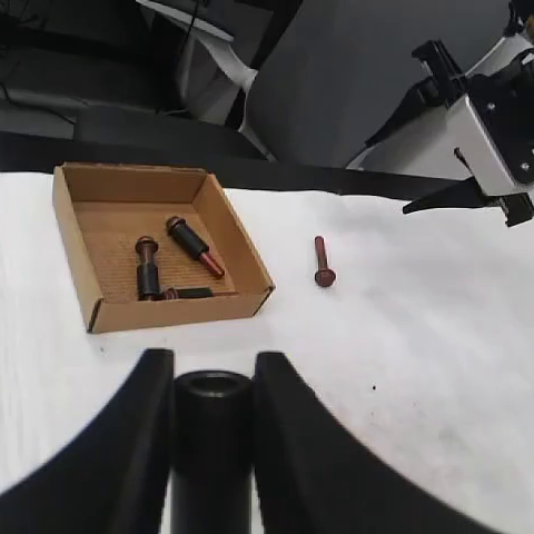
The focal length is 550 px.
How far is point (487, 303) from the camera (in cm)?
62.0
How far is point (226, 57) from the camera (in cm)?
129.6
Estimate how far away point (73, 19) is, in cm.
228.0
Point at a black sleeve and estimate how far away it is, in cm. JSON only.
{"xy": [209, 435], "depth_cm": 10.4}
